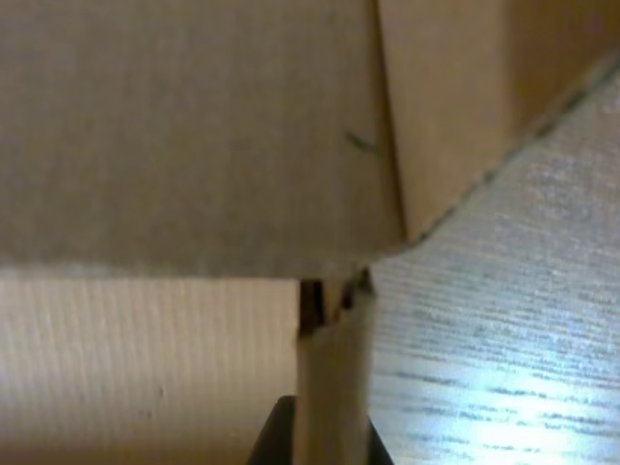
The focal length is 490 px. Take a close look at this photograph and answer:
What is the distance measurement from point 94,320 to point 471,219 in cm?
10.8

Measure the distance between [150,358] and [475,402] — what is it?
3.93 inches

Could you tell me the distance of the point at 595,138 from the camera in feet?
0.416

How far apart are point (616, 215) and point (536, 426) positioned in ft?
0.236

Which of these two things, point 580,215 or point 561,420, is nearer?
point 580,215

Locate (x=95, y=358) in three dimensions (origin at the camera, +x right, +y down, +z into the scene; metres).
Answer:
(-0.061, 0.036, 0.141)

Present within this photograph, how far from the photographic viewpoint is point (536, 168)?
0.129 meters

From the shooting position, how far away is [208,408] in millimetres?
145

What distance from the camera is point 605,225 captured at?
134 millimetres

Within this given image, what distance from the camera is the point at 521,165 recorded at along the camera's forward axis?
12.9 cm

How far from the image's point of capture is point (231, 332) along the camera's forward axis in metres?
0.138

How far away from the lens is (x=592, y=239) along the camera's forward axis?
0.135 metres

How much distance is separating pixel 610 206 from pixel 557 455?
86 millimetres

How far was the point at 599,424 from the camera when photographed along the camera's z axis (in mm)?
155

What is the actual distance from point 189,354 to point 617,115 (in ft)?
0.436

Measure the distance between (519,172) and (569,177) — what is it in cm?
1.4

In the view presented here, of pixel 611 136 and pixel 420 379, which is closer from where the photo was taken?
pixel 611 136

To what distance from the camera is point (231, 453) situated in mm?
149

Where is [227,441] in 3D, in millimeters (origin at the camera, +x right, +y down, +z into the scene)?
(-25, 63, 148)

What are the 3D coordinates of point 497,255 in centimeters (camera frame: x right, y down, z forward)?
(5.3, 0.7, 13.6)
